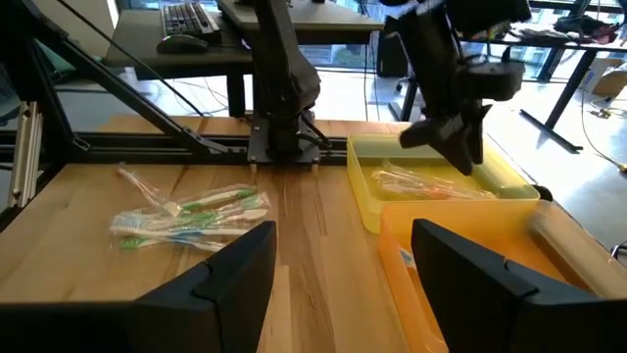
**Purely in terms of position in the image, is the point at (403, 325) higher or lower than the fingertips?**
lower

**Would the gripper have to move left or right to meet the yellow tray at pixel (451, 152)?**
right

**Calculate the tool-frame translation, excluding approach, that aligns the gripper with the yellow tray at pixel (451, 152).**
151 millimeters to the right, 54 millimeters down

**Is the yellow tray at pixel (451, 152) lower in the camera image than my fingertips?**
no

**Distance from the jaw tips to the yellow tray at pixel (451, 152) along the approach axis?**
281 millimeters

